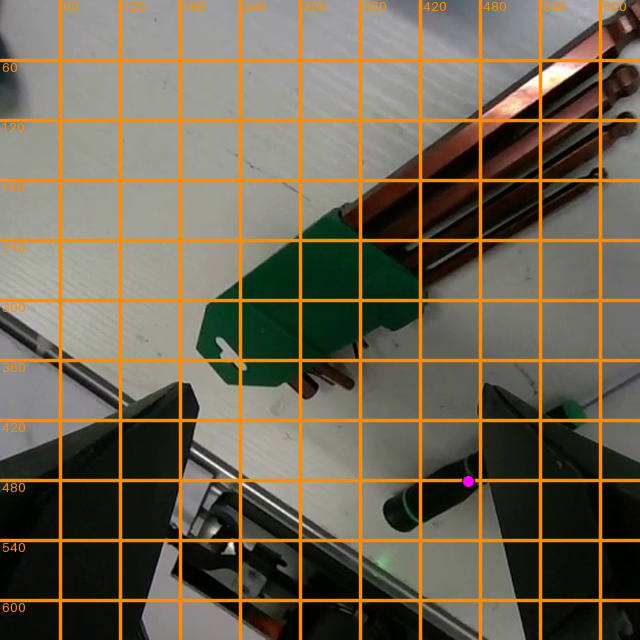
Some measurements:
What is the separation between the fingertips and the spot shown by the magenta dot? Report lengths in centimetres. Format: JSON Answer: {"value_cm": 10}
